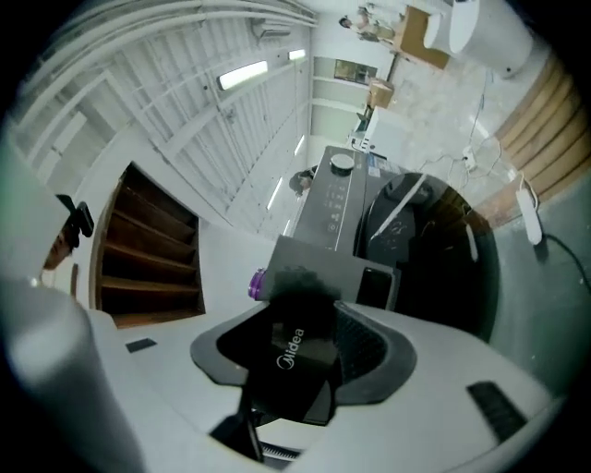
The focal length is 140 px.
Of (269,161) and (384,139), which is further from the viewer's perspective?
(269,161)

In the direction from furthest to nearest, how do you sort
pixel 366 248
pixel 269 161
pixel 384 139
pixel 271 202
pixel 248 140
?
pixel 271 202 > pixel 269 161 > pixel 248 140 > pixel 384 139 > pixel 366 248

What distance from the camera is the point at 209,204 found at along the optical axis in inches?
71.31

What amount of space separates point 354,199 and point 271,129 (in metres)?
3.938

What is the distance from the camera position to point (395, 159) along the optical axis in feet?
7.293

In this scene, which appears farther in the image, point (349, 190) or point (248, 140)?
point (248, 140)

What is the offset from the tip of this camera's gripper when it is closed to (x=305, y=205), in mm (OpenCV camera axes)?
(20, -123, 206)

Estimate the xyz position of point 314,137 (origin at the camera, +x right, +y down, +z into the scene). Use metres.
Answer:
(0.674, -4.436, 5.468)

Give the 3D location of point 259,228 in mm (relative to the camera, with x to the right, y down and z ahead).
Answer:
(-1289, -258, 4485)

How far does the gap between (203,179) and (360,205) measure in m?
2.326

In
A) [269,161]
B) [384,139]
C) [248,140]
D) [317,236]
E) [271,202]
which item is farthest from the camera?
[271,202]

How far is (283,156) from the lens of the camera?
14.311 ft

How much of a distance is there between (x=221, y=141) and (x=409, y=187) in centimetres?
258.6

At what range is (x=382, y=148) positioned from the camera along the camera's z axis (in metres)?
2.196

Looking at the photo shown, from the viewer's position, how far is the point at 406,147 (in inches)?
69.84

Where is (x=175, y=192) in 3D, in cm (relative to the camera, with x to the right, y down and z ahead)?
(-136.6, -48.7, 121.8)

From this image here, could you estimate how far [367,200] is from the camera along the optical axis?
31.0cm

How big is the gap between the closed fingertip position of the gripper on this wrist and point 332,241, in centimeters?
19.5

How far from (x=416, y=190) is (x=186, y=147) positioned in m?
2.251

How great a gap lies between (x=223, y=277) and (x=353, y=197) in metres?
1.807

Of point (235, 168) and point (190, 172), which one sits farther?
point (235, 168)

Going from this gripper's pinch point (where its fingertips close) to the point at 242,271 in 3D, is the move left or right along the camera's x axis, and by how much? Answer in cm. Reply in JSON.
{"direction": "left", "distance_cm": 71.1}

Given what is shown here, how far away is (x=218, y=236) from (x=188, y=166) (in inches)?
41.00

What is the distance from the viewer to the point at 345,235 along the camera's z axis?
0.285m

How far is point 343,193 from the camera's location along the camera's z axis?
32.0 cm

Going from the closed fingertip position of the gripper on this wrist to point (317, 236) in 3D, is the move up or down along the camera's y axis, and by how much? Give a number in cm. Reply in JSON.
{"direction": "up", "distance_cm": 5.2}

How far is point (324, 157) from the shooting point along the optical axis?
0.373 meters
